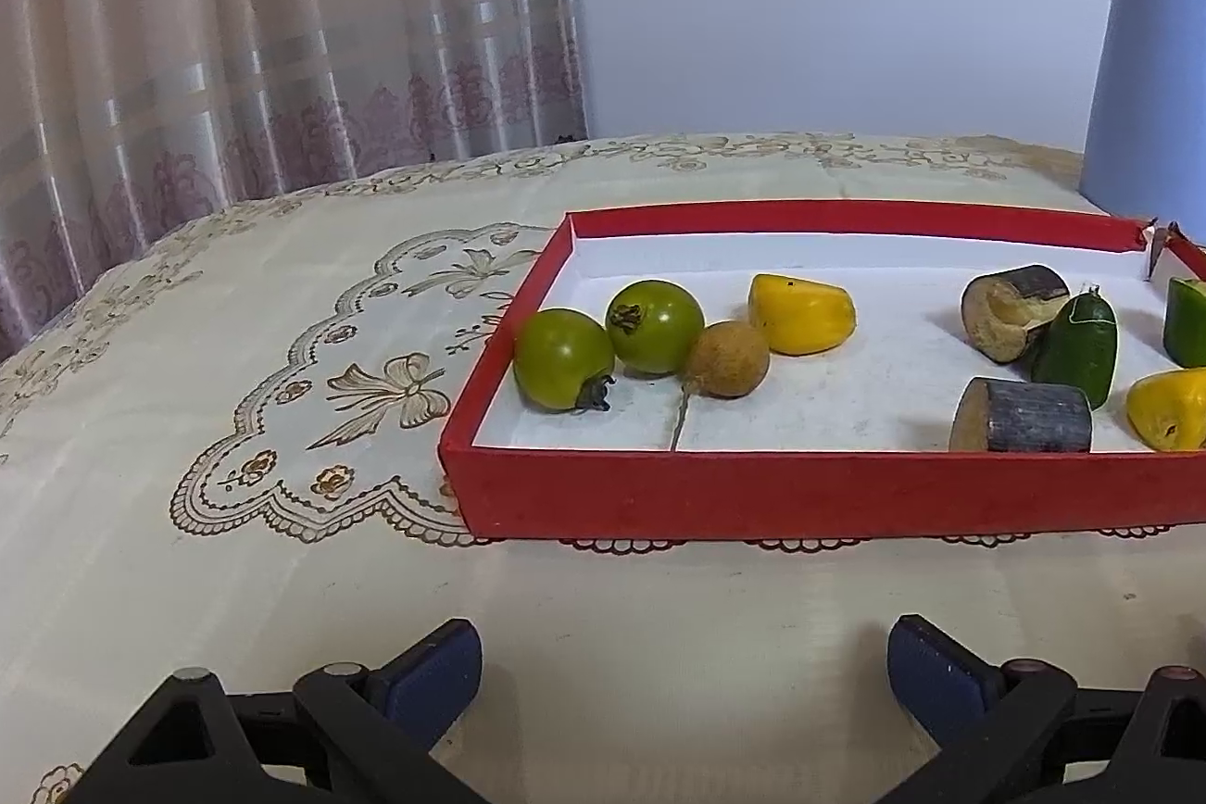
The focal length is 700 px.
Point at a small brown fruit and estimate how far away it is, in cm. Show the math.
Position in the image: (730, 353)
Endpoints: (690, 353), (768, 365)
Size in the image = sqrt((768 - 690)^2 + (365 - 353)^2) = 79 px
True size: about 2.7 cm
Distance = focal length * true size / size in the image = 700 * 2.7 / 79 = 23.9 cm
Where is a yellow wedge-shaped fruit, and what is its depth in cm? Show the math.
Position in the image: (802, 315)
Endpoints: (748, 310), (854, 326)
Size in the image = sqrt((854 - 748)^2 + (326 - 310)^2) = 107 px
True size: about 4.1 cm
Distance = focal length * true size / size in the image = 700 * 4.1 / 107 = 26.8 cm
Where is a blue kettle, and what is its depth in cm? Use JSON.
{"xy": [1183, 94], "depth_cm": 33.7}
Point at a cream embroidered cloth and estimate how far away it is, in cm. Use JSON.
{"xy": [206, 470], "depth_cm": 23.5}
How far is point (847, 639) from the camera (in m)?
0.16
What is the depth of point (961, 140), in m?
0.57
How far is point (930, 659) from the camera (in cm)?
11.7
